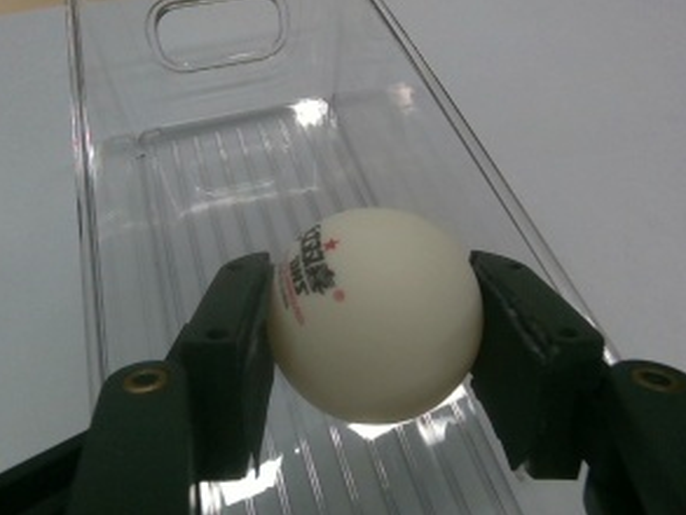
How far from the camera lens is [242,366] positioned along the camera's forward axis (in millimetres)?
72

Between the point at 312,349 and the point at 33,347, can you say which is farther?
the point at 33,347

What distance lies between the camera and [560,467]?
2.96 inches

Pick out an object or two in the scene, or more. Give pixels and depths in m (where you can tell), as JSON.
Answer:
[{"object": "held ball", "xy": [375, 317]}, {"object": "bin", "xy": [176, 202], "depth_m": 0.212}]

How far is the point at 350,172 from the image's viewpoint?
8.87 inches

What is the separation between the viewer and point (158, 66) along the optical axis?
0.680ft

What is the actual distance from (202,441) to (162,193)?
0.161 metres

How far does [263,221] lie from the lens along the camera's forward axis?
209 mm

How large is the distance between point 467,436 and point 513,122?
0.504 ft

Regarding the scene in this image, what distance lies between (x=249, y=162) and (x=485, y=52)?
14.6cm

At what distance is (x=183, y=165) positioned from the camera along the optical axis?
0.730ft

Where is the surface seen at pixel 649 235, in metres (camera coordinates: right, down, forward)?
(0.126, -0.009, 0.214)

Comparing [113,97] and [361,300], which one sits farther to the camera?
[113,97]

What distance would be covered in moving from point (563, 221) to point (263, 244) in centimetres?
12.5

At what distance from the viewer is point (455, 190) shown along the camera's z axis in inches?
8.76

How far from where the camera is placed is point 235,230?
0.673 feet

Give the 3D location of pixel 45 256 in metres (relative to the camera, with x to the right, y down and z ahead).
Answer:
(-0.120, 0.000, 0.199)
